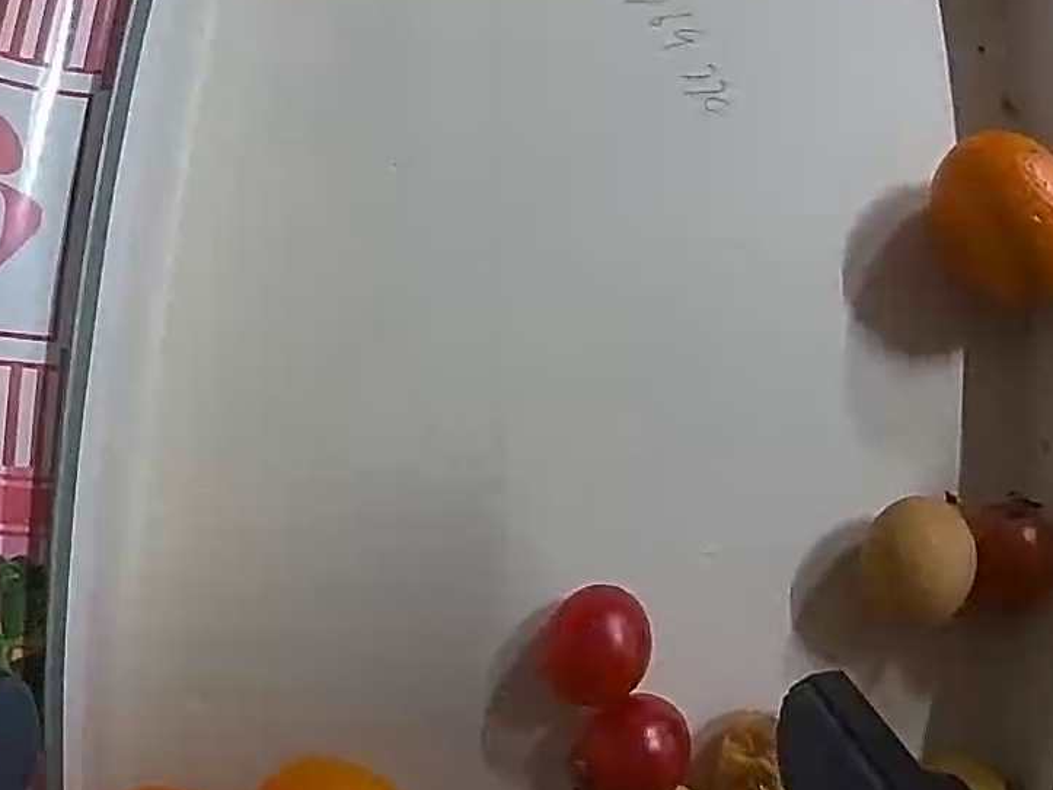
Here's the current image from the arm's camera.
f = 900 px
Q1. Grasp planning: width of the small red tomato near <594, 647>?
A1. around 2.4 cm

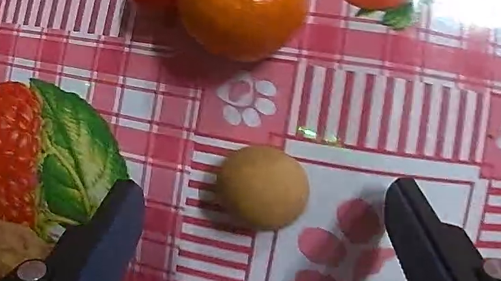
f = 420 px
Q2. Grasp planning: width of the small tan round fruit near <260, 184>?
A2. around 2.9 cm

